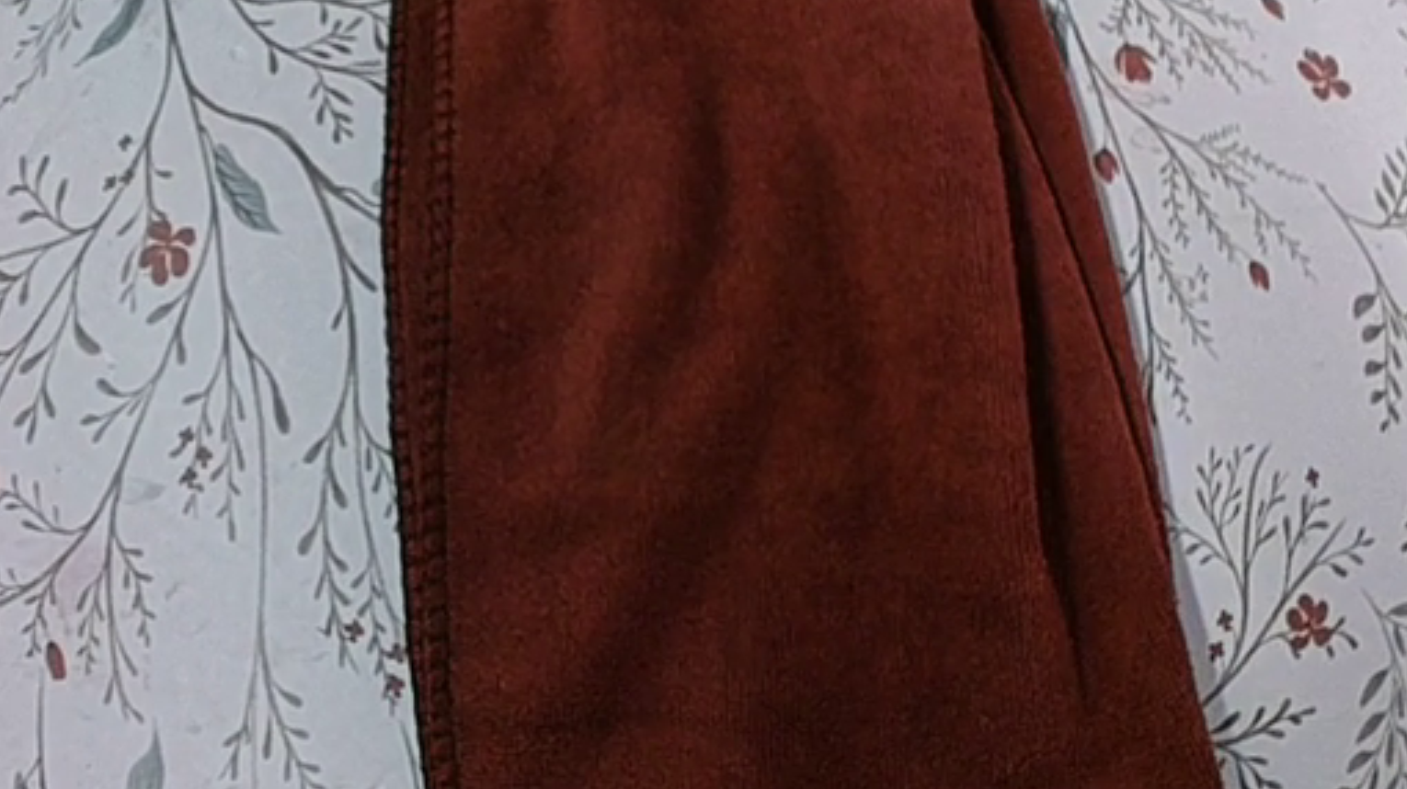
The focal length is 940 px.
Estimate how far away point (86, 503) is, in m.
0.16
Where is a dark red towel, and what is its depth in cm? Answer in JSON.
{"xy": [798, 649], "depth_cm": 15.9}
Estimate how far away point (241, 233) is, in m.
0.17
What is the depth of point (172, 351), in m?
0.17
